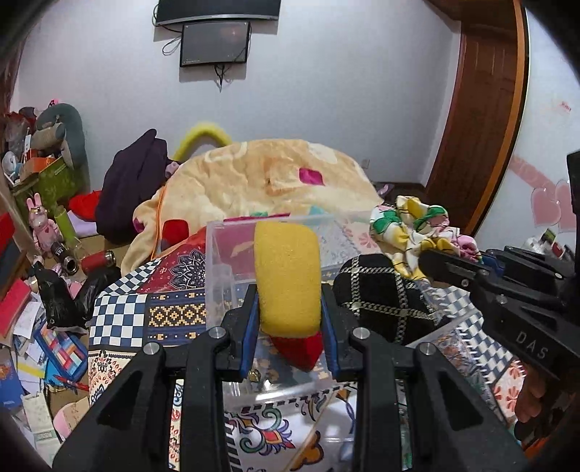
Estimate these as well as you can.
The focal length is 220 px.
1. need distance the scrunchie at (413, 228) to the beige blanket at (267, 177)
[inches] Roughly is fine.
23 in.
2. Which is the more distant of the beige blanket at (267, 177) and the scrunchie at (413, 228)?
The beige blanket.
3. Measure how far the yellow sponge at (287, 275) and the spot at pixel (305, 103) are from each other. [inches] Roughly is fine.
60 in.
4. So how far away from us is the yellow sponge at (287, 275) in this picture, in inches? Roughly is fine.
4 in.
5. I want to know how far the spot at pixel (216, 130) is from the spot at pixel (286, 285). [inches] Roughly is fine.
56 in.
